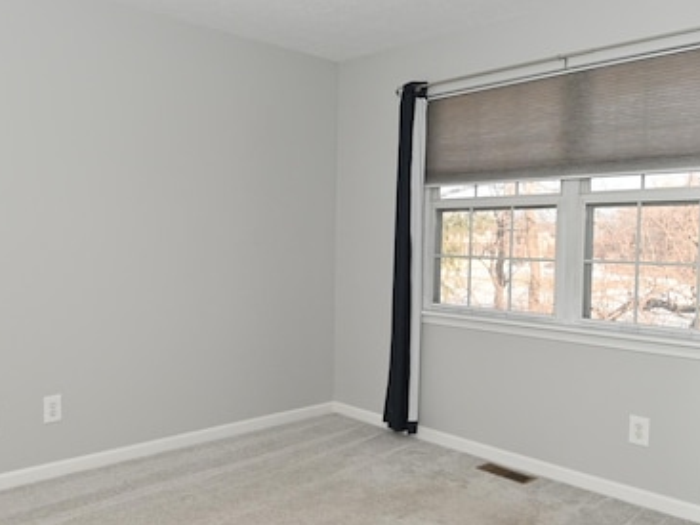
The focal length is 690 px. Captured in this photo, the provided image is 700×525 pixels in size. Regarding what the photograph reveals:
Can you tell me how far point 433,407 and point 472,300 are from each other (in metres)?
0.70

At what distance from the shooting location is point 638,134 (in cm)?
342

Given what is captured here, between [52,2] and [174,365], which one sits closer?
[52,2]

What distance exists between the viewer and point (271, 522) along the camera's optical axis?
2.96 meters

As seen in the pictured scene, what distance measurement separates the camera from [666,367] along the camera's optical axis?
132 inches

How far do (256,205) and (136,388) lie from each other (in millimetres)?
1351

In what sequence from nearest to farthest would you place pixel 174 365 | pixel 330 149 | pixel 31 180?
pixel 31 180 < pixel 174 365 < pixel 330 149

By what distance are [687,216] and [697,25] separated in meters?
0.85

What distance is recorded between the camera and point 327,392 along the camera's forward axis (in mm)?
4830

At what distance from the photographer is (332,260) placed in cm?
483

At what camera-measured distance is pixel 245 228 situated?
13.9 feet

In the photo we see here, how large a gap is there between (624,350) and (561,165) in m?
0.99

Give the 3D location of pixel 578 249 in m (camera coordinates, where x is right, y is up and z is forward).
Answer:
(1.18, 0.07, 3.72)

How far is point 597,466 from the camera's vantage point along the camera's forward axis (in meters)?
3.57

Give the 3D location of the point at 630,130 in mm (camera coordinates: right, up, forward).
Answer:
(1332, 630, 3444)

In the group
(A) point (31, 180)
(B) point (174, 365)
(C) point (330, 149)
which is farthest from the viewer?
(C) point (330, 149)

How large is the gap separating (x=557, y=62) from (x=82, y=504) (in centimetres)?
322

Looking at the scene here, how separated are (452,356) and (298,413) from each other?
3.75 feet

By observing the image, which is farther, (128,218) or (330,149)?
(330,149)

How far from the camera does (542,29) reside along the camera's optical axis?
12.3ft

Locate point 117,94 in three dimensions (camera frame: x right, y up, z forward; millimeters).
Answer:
(-1246, 897, 3568)

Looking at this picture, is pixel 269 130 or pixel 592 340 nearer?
pixel 592 340

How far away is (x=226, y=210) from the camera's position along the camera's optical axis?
13.5 feet
